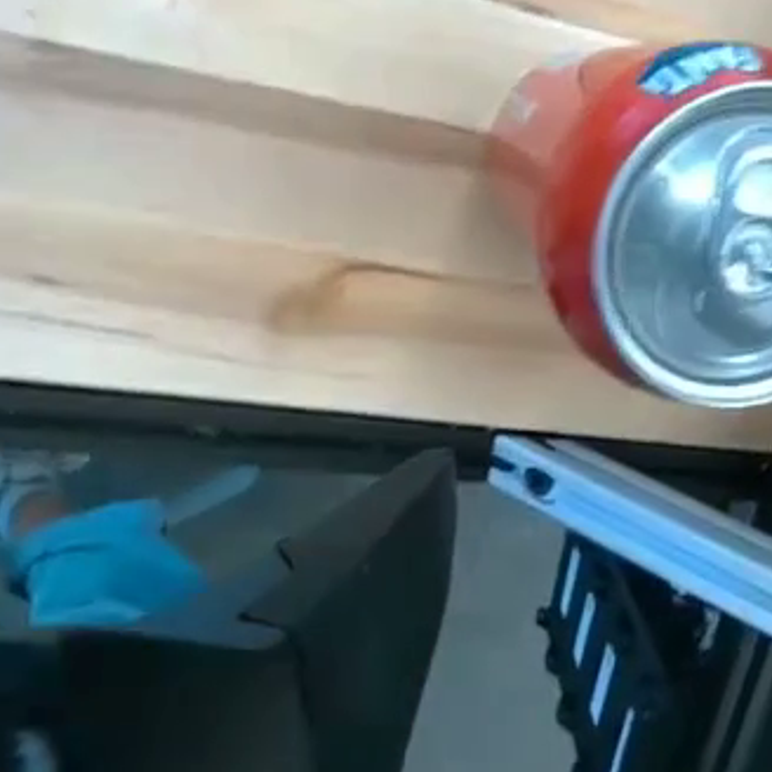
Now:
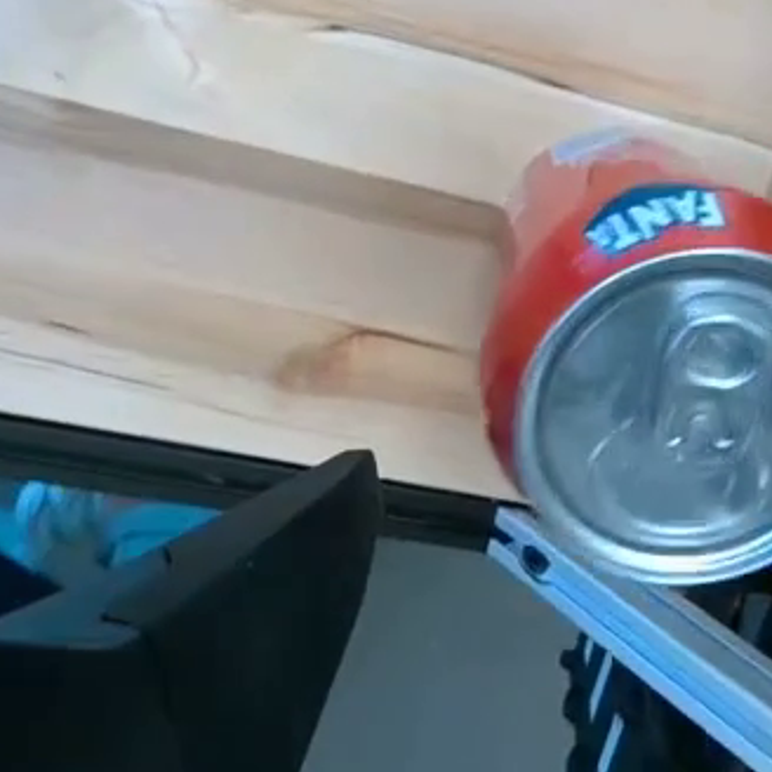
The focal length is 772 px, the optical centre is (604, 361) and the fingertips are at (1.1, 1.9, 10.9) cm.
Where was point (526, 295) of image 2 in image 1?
[580, 151]
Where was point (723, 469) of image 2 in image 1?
out of view
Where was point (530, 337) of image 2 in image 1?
[601, 182]
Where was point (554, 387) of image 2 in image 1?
[615, 230]
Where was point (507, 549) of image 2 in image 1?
[508, 476]
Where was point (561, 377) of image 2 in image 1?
[622, 220]
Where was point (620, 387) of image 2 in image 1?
[680, 226]
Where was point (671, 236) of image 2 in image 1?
[719, 79]
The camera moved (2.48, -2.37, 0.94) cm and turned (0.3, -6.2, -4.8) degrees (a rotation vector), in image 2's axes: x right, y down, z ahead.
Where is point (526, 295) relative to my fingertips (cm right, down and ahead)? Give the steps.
Same point in image 1: (580, 151)
Lens distortion: small
Corrected for the turn = (580, 151) rotated by (-0.3, 6.2, 4.8) degrees = (681, 157)
Disparity in x = 681 − 526 = 155 px
Pixels from centre = 681 − 604 = 77 px
Depth = (focal length × move right − pixels from centre × move ahead) / disparity = (772 × 2.48 − 77 × 0.94) / 155 = (1914.56 − 72.38) / 155 = 1842.18 / 155 = 11.9 cm
Right of the camera = (x − centre x) × depth / focal length = (526 − 604) × 11.9 / 772 = -1.2 cm
Down from the camera = (y − centre y) × depth / focal length = (295 − 361) × 11.9 / 772 = -1.0 cm
From the fingertips = (right, down, depth) − fingertips = (-1.2, -1.0, 11.9) − (1.1, 1.9, 10.9) = (-2.3, -2.9, 1.0) cm
Would closing now pinch that exact spot? no
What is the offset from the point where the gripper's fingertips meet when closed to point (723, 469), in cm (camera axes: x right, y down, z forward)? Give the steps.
Same point in image 1: out of view, so can't triangulate
Depth ≈ 11.9 cm
Right of the camera = (x − centre x) × depth / focal length = (723 − 604) × 11.9 / 772 = 1.8 cm
Down from the camera = (y − centre y) × depth / focal length = (469 − 361) × 11.9 / 772 = 1.7 cm
From the fingertips = (right, down, depth) − fingertips = (1.8, 1.7, 11.9) − (1.1, 1.9, 10.9) = (0.7, -0.2, 1.0) cm
Would closing now pinch that exact spot? maybe
